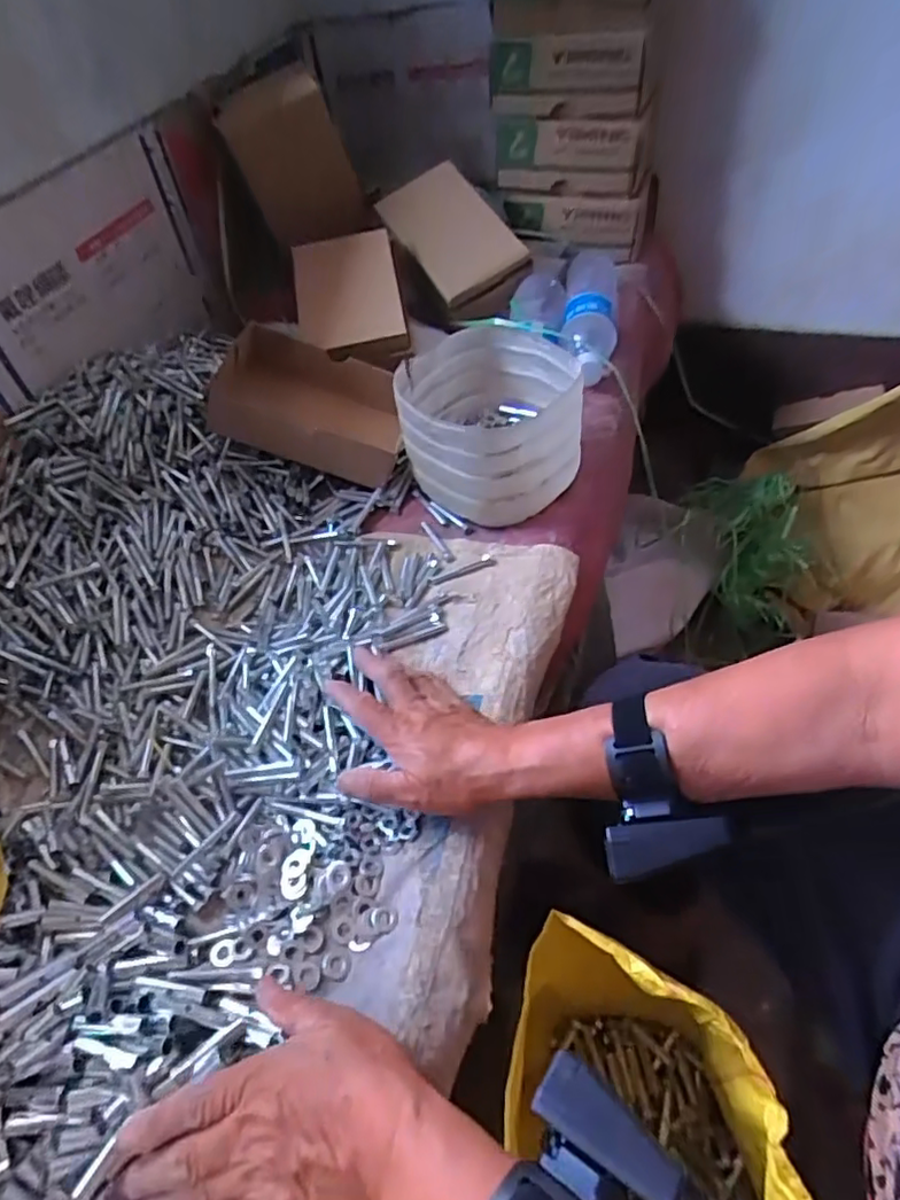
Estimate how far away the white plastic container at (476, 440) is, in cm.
65.2
